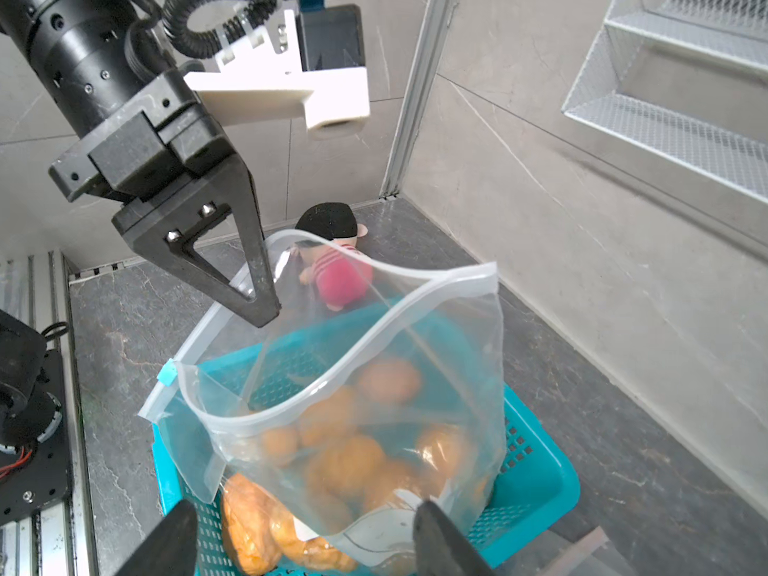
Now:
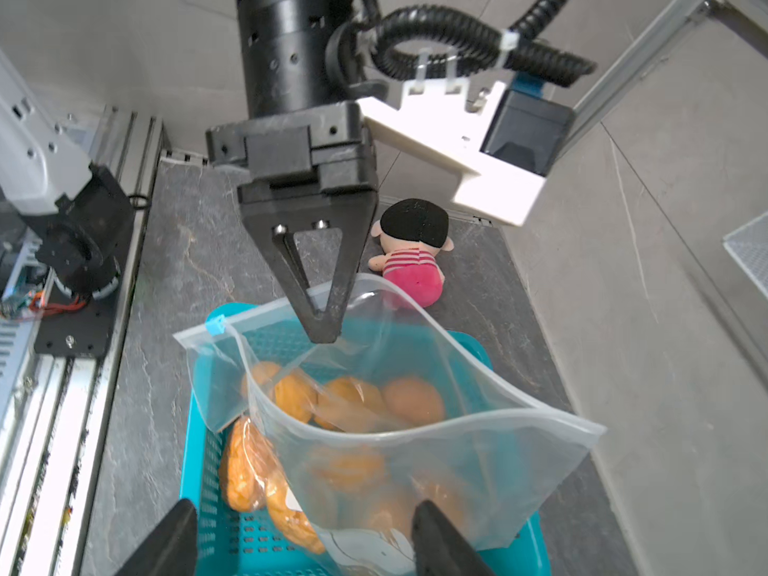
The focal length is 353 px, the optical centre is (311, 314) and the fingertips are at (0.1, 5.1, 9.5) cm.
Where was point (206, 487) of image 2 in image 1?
[215, 566]
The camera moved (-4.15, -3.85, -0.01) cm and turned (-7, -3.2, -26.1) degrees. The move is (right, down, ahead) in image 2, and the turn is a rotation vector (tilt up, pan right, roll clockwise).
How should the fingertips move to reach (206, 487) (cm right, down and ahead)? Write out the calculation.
Same point in image 1: (215, 566)
Lens distortion: small, but non-square pixels can throw off triangulation
Depth by eye ~ 30.4 cm
Right of the camera ~ -9.0 cm
Down from the camera ~ 13.9 cm
From the fingertips = (right, down, depth) - fingertips = (-9.0, 13.9, 30.4) - (0.1, 5.1, 9.5) = (-9.1, 8.8, 20.9) cm
Between the fingers? no
